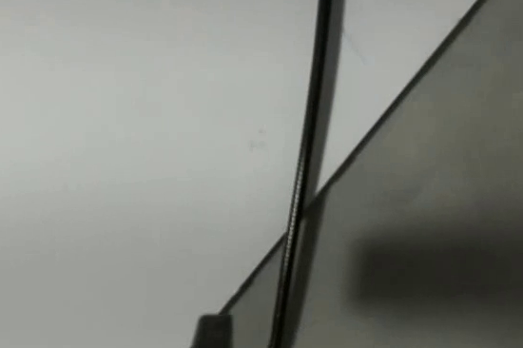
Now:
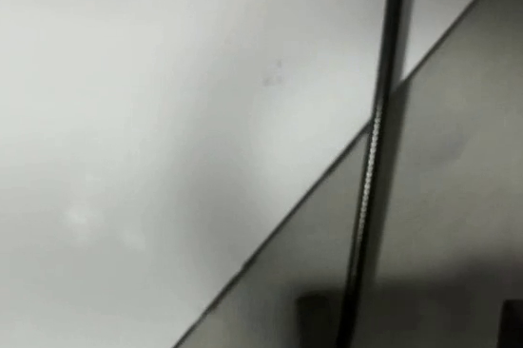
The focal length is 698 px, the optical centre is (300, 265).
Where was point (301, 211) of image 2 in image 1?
[291, 240]
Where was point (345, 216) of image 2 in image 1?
[327, 243]
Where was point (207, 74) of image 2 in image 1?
[212, 139]
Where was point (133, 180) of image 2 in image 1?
[159, 219]
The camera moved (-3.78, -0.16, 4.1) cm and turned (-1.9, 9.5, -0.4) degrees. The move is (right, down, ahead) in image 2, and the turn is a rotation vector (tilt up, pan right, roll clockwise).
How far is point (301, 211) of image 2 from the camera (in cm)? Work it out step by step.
Same point in image 1: (291, 240)
Lens distortion: small
Corrected for the turn = (291, 240) rotated by (1.9, -9.5, 0.4) degrees = (174, 216)
Disparity in x = 174 - 301 = -127 px
Pixels from centre = 174 - 300 = -126 px
Depth = (focal length * move right - pixels from centre * move ahead) / disparity = (698 * (-3.78) - (-126) * 4.1) / (-127) = (-2638.44 - (-516.6)) / (-127) = -2121.84 / (-127) = 16.7 cm
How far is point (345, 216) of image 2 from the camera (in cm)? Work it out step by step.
Same point in image 1: (327, 243)
Lens distortion: small
Corrected for the turn = (327, 243) rotated by (1.9, -9.5, 0.4) degrees = (211, 219)
Disparity in x = 211 - 345 = -134 px
Pixels from centre = 211 - 300 = -89 px
Depth = (focal length * move right - pixels from centre * move ahead) / disparity = (698 * (-3.78) - (-89) * 4.1) / (-134) = (-2638.44 - (-364.9)) / (-134) = -2273.54 / (-134) = 17.0 cm
